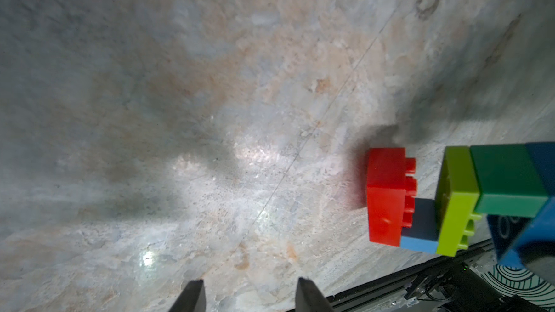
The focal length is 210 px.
**Question:** how far from the lime-green lego brick at 457,194 are the gripper tips right now
No need to be exact.
**Answer:** 121 mm.

**Question:** you're the gripper. is the tiny light-blue brick at 419,237 less than 70 mm from your fingertips? Reply YES or NO.
**Answer:** NO.

